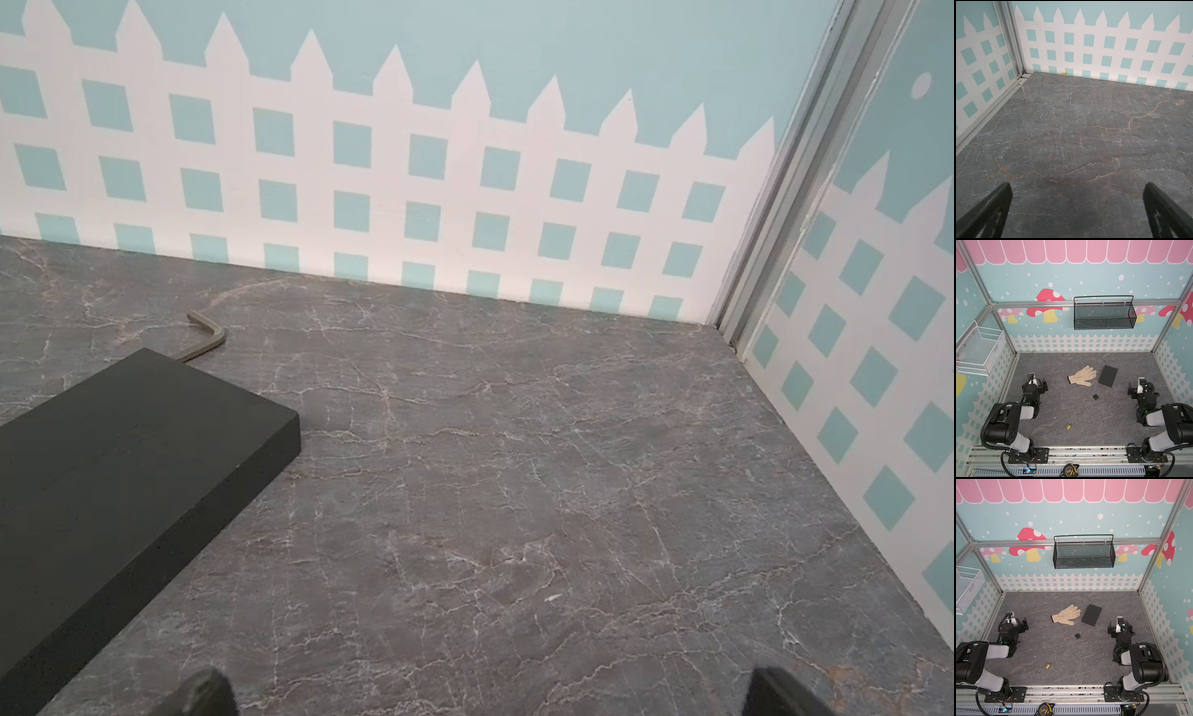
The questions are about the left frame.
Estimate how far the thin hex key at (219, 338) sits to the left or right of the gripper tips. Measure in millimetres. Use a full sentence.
To be in line with the thin hex key at (219, 338), the fingertips should slide 170 millimetres left.

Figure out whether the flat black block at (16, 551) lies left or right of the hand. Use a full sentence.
To center on the flat black block at (16, 551), the arm must translate left.

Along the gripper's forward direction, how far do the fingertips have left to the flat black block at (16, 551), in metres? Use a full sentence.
The along-axis distance from the fingertips to the flat black block at (16, 551) works out to 0.088 metres.

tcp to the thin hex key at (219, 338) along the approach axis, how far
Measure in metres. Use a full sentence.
In the pointing direction, the distance still to close between the jaws and the thin hex key at (219, 338) is 0.267 metres.

